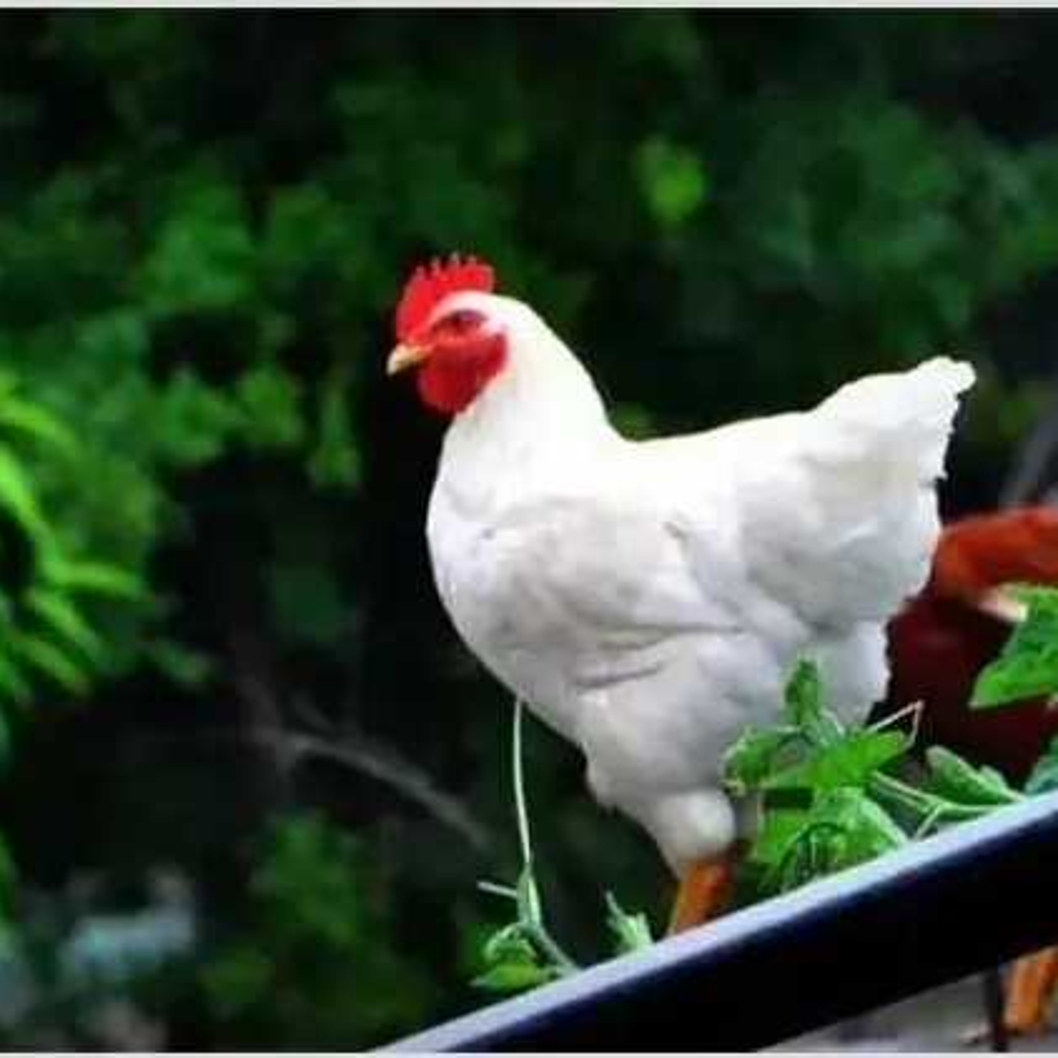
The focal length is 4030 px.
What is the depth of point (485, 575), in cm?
231.4
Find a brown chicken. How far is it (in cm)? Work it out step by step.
Pixel: (1031, 725)
Opposite edges: (1021, 1031), (1036, 505)
Span in pixels = sqrt((1036 - 1021)^2 + (1031 - 505)^2) = 526 px
Physical span: about 32.0 cm
Depth = focal length * physical span / span in pixels = 4030 * 32.0 / 526 = 245.2 cm
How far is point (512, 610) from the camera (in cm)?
231.5
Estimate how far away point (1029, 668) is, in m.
1.994
